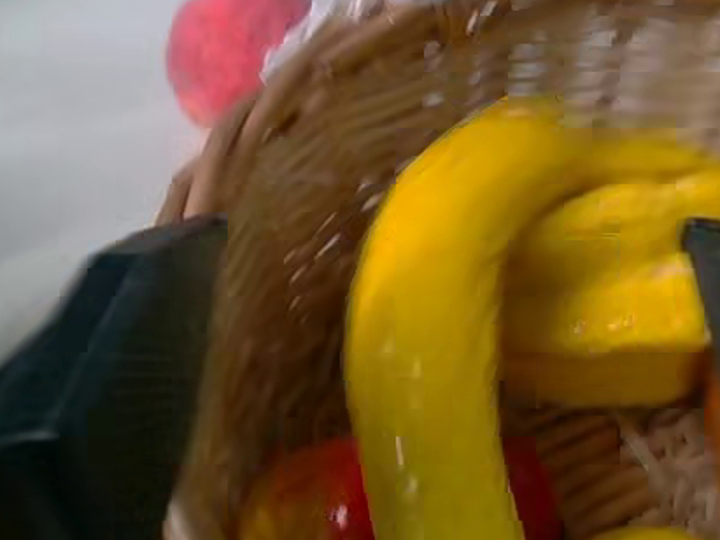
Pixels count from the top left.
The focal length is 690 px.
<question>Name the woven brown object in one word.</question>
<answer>Basket</answer>
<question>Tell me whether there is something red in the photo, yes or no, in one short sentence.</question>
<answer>Yes, there is something red in the photo.</answer>
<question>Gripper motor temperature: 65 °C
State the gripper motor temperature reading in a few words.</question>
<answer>65 °C</answer>
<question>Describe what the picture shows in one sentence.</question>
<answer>A dark gripper reaches over a woven basket holding yellow bananas and a shiny red fruit, with a round pinkish-red object outside the basket on a pale surface.</answer>
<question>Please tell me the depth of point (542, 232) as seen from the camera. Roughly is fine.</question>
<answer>18 cm.</answer>
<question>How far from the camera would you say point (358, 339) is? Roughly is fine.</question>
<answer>14 cm.</answer>
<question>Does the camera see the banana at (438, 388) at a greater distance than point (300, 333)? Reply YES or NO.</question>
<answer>NO.</answer>
